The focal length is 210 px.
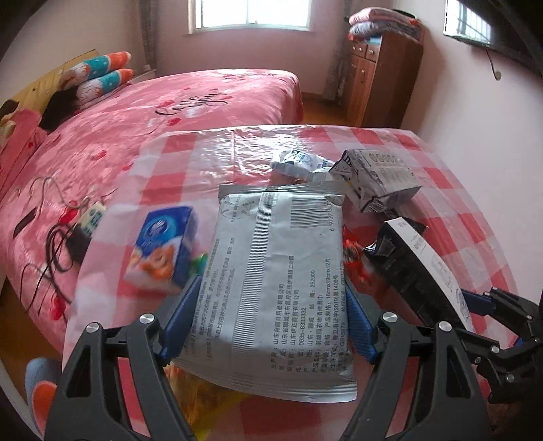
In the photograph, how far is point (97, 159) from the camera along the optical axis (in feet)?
1.56

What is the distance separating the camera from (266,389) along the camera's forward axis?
0.08 m

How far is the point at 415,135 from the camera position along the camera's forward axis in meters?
0.39

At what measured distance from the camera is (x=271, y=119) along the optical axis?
23.98 inches

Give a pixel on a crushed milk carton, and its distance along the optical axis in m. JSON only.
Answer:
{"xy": [377, 176], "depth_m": 0.173}

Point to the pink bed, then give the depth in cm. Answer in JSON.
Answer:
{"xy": [143, 112], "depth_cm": 66.8}

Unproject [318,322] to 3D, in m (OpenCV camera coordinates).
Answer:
(0.024, 0.048, 0.088)

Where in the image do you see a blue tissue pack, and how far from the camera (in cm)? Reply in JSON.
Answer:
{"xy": [163, 248], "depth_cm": 14.8}

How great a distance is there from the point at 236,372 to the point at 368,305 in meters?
0.07

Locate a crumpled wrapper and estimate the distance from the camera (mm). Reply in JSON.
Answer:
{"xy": [299, 163], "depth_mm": 231}

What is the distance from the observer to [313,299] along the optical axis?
9.6 centimetres

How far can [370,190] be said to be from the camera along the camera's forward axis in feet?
0.55

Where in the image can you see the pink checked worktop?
(451, 190)

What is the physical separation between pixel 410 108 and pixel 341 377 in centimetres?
156.9

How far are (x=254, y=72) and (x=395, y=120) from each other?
1048 mm

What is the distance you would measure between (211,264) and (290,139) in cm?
25.9

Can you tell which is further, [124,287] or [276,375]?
[124,287]

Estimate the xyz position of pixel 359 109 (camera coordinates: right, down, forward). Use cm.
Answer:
(68.3, -84.3, 129.0)

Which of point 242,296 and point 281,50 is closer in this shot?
point 242,296

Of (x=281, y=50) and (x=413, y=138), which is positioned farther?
(x=281, y=50)

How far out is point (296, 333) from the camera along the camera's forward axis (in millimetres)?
86

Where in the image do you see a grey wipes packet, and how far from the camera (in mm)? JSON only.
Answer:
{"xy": [278, 271], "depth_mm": 108}

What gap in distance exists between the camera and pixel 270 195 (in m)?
0.14
